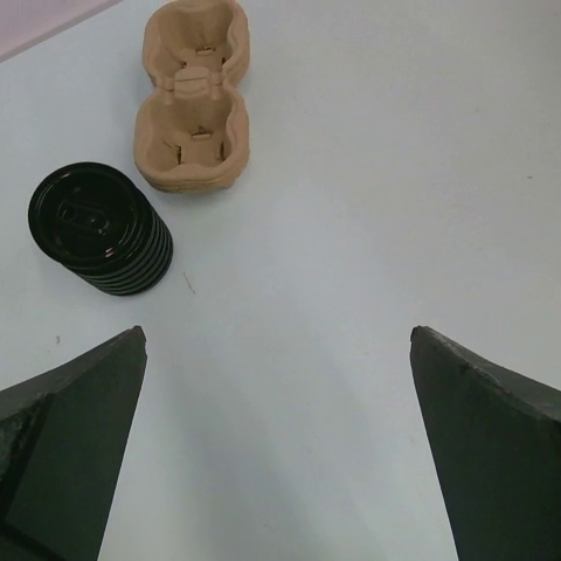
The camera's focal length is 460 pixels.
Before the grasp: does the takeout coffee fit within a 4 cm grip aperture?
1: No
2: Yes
1
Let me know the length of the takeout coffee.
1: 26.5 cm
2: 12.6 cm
2
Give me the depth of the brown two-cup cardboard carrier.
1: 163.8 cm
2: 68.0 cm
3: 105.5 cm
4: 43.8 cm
4
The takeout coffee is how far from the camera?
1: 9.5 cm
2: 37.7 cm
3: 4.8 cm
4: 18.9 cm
2
